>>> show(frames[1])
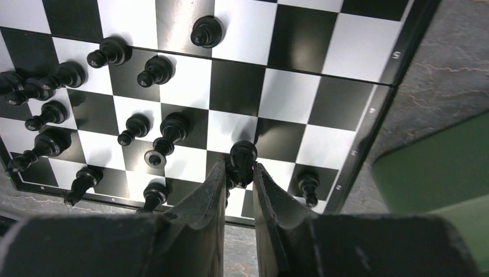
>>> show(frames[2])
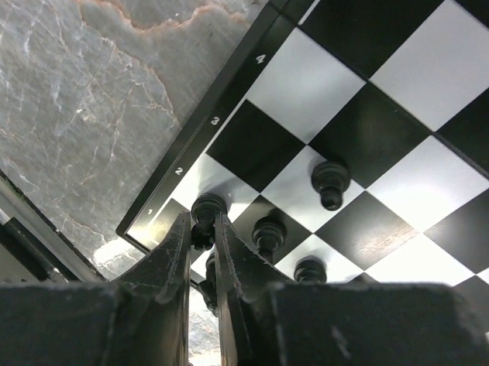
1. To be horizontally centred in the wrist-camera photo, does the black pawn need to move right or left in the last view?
left
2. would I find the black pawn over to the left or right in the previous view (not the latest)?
left
